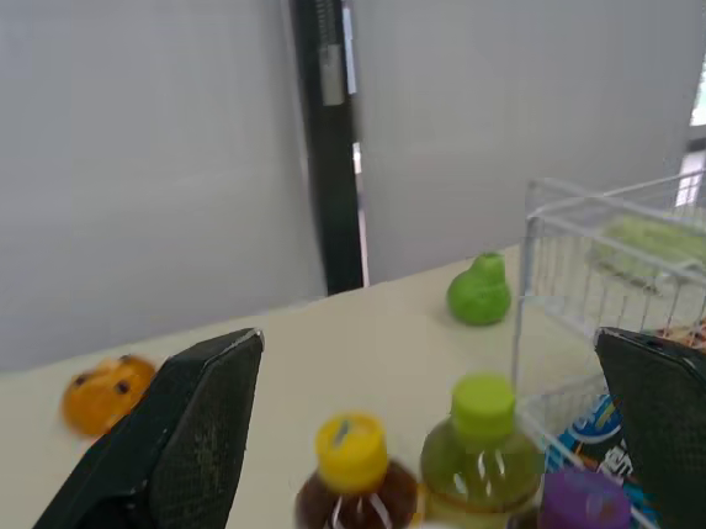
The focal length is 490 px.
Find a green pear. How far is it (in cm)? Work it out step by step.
Position in the image: (478, 295)
Edges: (472, 263), (484, 324)
Span in pixels = √((484 - 472)² + (324 - 263)²) = 62 px
True span ≈ 7.2 cm
Depth = focal length · true span / span in pixels = 490 · 7.2 / 62 = 56.9 cm
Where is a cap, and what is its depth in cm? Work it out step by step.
Position in the image: (350, 443)
Edges: (345, 415), (357, 490)
Span in pixels = √((357 - 345)² + (490 - 415)²) = 76 px
True span ≈ 3.4 cm
Depth = focal length · true span / span in pixels = 490 · 3.4 / 76 = 21.9 cm
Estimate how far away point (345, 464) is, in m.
0.209
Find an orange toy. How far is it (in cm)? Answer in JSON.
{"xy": [100, 395], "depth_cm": 42.8}
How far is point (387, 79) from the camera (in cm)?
70.9
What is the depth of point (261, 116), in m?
0.668
